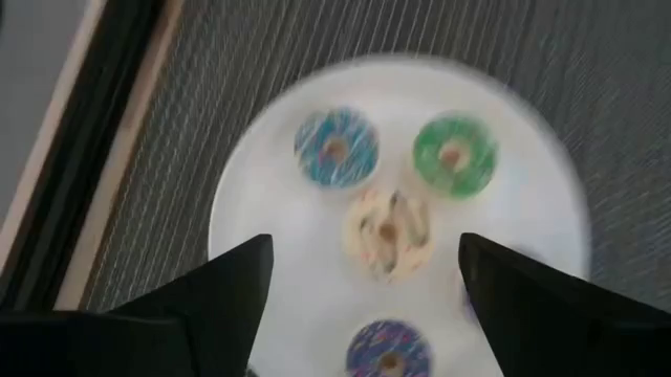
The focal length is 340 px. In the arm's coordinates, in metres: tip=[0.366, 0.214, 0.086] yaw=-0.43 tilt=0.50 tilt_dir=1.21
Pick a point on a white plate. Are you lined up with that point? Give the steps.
White plate: at (274, 209)
Spot straight below the gripper: (363, 249)
Error right in the image: about -0.048 m
Error up in the image: about 0.022 m
Image right, in the arm's axes = (cos(yaw), sin(yaw)) = (cos(-0.43), sin(-0.43)) = (0.909, -0.417)
Image up, in the arm's axes = (-sin(yaw), cos(yaw)) = (0.417, 0.909)
Move = error right * image right + error up * image up = -0.048 * (0.909, -0.417) + 0.022 * (0.417, 0.909) = (-0.034, 0.040) m
Goal = tip + move = (0.366, 0.214) + (-0.034, 0.040) = (0.332, 0.254) m
Distance to move = sqrt((-0.034)^2 + 0.040^2) = 0.052 m
Lined up (within 0.02 m)? 0.052 >= 0.02, so no
